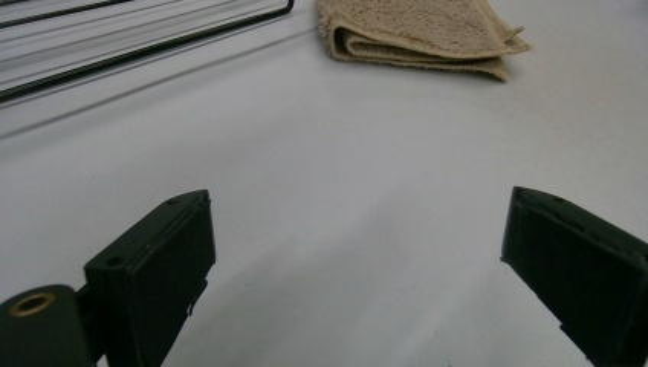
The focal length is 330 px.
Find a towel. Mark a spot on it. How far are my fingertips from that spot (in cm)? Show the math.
Where the fingertips would meet: at (354, 202), depth ≈ 11.2 cm
Towel: at (442, 34), depth ≈ 21.0 cm
Ahead = object depth - fingertip depth = 21.0 - 11.2 = 9.8 cm
Right of the fingertips ≈ 6.6 cm
Down from the fingertips ≈ -10.2 cm
Distance = √(ahead² + right² + down²) = √(9.8² + 6.6² + (-10.2)²) = 15.6 cm
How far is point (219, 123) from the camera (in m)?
0.166
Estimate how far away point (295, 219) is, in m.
0.139
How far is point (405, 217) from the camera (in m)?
0.146
